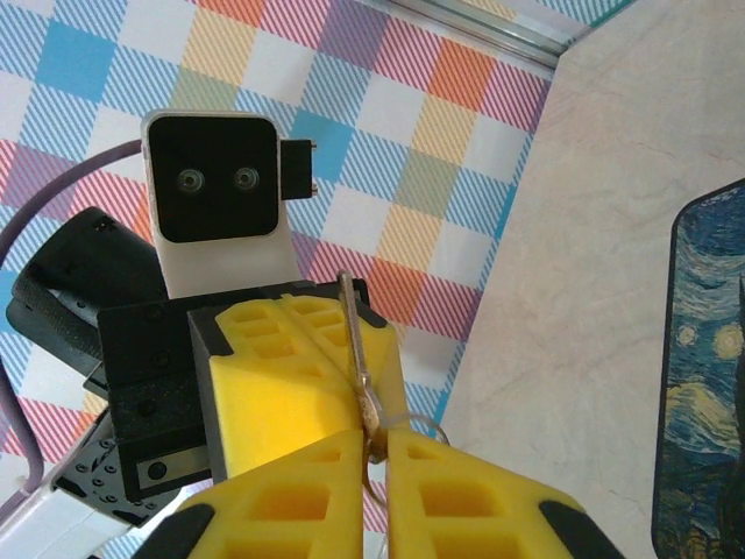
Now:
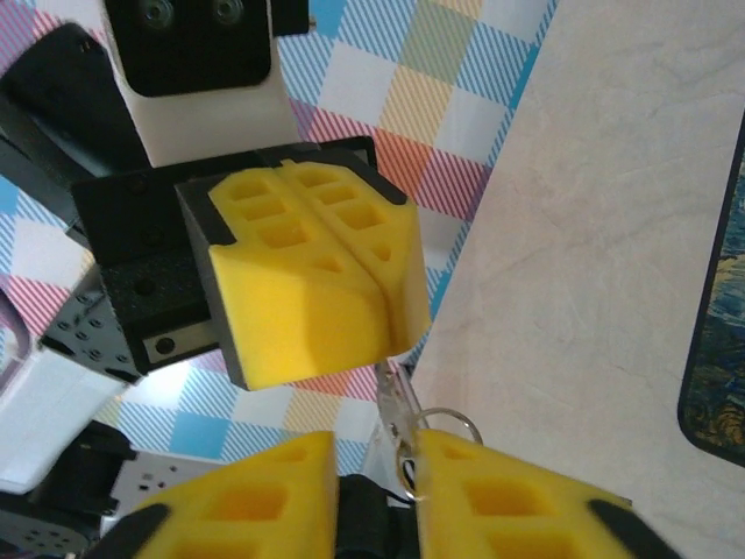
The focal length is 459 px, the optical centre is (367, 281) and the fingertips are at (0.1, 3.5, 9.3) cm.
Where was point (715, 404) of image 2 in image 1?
[682, 529]
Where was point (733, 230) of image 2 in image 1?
[675, 360]
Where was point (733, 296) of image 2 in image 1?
[683, 422]
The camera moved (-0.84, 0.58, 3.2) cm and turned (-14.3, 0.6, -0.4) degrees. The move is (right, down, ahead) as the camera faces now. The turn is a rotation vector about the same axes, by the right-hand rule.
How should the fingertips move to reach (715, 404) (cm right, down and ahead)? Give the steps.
In image 1: (682, 529)
Lens distortion: small
Without the rotation = (682, 529) rotated by (14.3, -0.6, 0.4) degrees = (645, 397)
Parallax in x = 645 − 715 = -70 px
Pixels from centre = 645 − 367 = 278 px
Depth = (focal length × move right − pixels from centre × move ahead) ÷ parallax = (459 × (-0.84) − 278 × 3.2) ÷ (-70) = (-385.56 − 889.6) ÷ (-70) = -1275.16 ÷ (-70) = 18.2 cm
Right of the camera ≈ 14.0 cm
Down from the camera ≈ 5.0 cm
From the fingertips = (right, down, depth) − fingertips = (14.0, 5.0, 18.2) − (0.1, 3.5, 9.3) = (13.9, 1.5, 8.9) cm
Between the fingers? no
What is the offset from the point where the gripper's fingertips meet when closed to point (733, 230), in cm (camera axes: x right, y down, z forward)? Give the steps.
In image 1: (675, 360)
Lens distortion: small
Without the rotation = (675, 360) rotated by (14.3, -0.6, 0.4) degrees = (664, 247)
Parallax in x = 664 − 733 = -69 px
Pixels from centre = 664 − 367 = 297 px
Depth = (focal length × move right − pixels from centre × move ahead) ÷ parallax = (459 × (-0.84) − 297 × 3.2) ÷ (-69) = (-385.56 − 950.4) ÷ (-69) = -1335.96 ÷ (-69) = 19.4 cm
Right of the camera ≈ 15.7 cm
Down from the camera ≈ -2.2 cm
From the fingertips = (right, down, depth) − fingertips = (15.7, -2.2, 19.4) − (0.1, 3.5, 9.3) = (15.6, -5.7, 10.1) cm
Between the fingers? no
